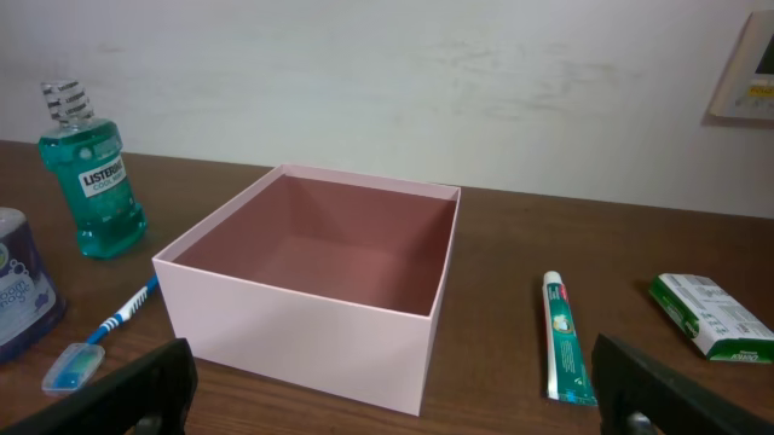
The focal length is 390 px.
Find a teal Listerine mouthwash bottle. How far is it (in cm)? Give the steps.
Position in the image: (79, 145)
Edge pixels: (60, 81), (114, 255)
Apparent span = sqrt((114 - 60)^2 + (255 - 81)^2) = 182 px
Actual span: about 17.8 cm
Distance = focal length * actual span / apparent span = 390 * 17.8 / 182 = 38.1 cm
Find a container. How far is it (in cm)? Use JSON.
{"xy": [302, 277], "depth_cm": 40.1}
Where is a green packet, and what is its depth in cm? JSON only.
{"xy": [729, 334], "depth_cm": 31.5}
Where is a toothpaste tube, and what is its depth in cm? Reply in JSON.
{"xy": [571, 388], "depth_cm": 28.4}
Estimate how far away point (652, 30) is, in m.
0.483
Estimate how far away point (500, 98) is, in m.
0.554
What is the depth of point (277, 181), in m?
0.407
